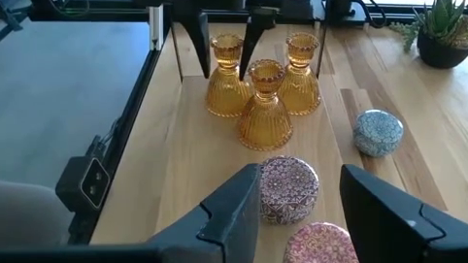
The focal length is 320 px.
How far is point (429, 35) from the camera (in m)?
0.56
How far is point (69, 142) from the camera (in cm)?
154.5
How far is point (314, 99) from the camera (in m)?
0.42
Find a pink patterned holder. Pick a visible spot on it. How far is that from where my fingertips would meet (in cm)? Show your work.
Where the fingertips would meet: at (306, 175), depth ≈ 10.9 cm
Pink patterned holder: at (290, 183), depth ≈ 29.1 cm
Forward = object depth − fingertip depth = 29.1 − 10.9 = 18.2 cm
Right of the fingertips ≈ 0.3 cm
Down from the fingertips ≈ 3.9 cm
Straight-line distance = √(forward² + right² + down²) = √(18.2² + 0.3² + 3.9²) = 18.6 cm
